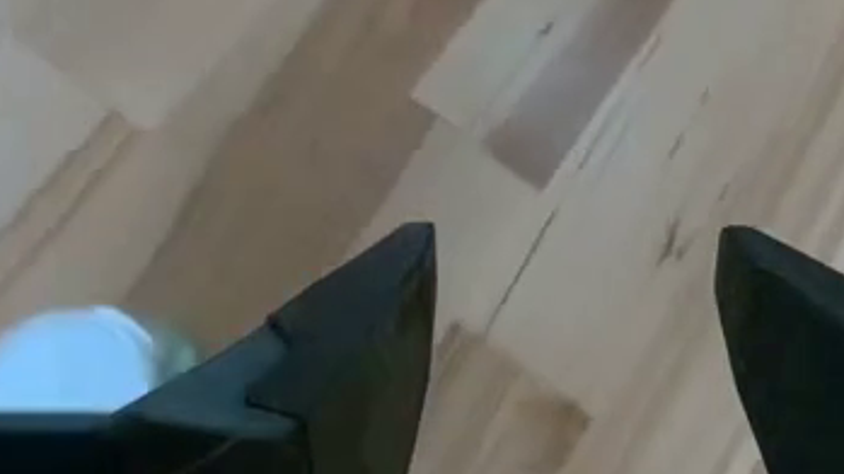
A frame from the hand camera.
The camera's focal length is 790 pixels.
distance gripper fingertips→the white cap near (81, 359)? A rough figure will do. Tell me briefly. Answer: The distance separating the white cap near (81, 359) from the fingertips is 3 inches.
